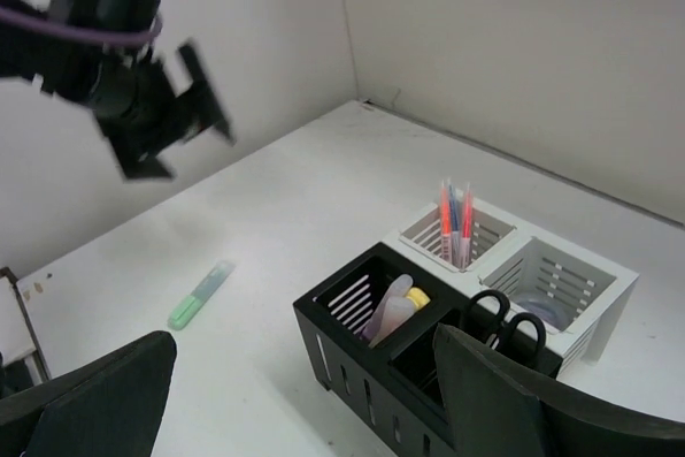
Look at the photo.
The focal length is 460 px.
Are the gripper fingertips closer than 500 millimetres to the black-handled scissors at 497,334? Yes.
